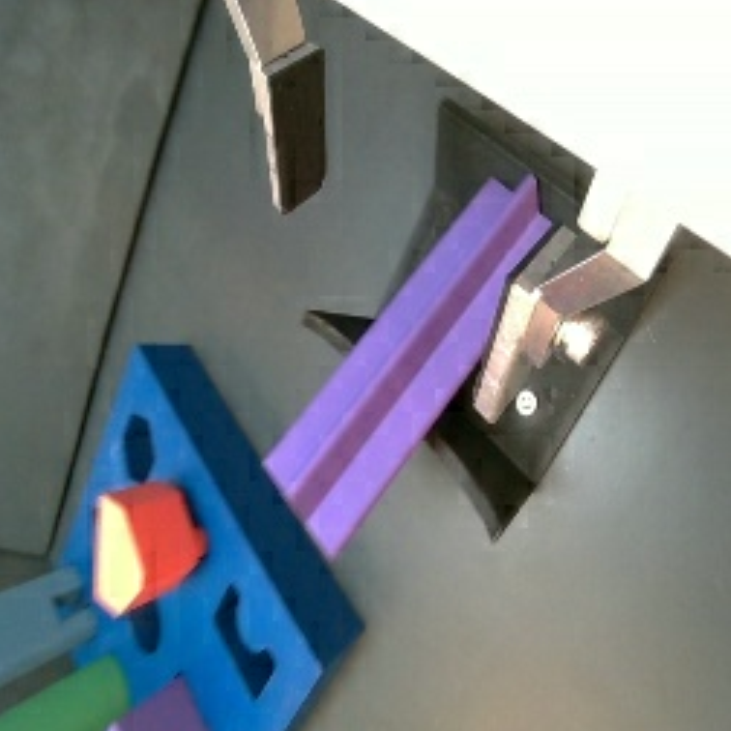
deeper object, the spot at pixel (47, 105) vs the spot at pixel (517, 323): The spot at pixel (47, 105)
nearest pick (the spot at pixel (178, 442), the spot at pixel (558, 523)): The spot at pixel (558, 523)
camera-to-spot at pixel (274, 564) distance: 29 centimeters
the spot at pixel (462, 131) observed depth: 23 centimeters
the spot at pixel (570, 662) distance to camera: 24 centimeters
